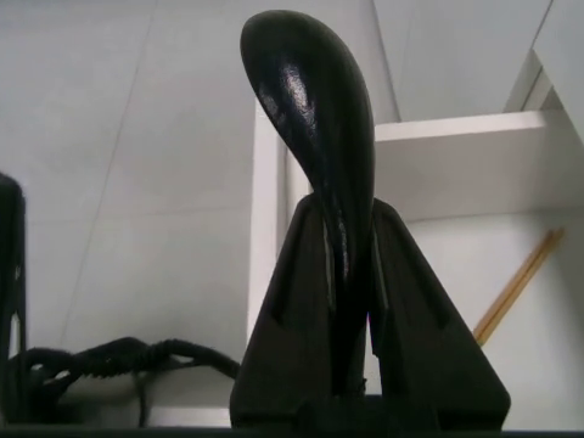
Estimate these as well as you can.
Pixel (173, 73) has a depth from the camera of 1227 mm.
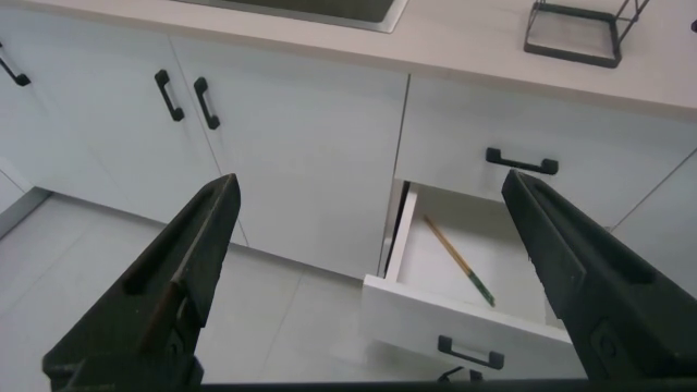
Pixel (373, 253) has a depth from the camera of 887 mm.
